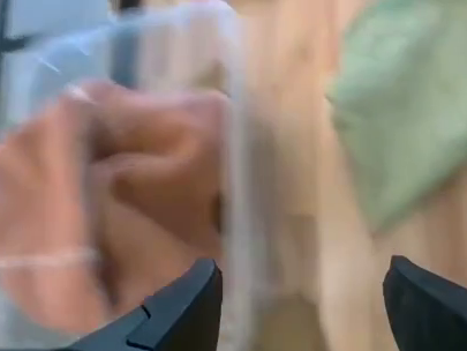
the tan towel at (85,194) forward distance from tips along the tool axis: 11.9 cm
gripper tip distance to the green towel at (452,61): 30.0 cm
side shift to align with the tan towel at (85,194): 12.1 cm left
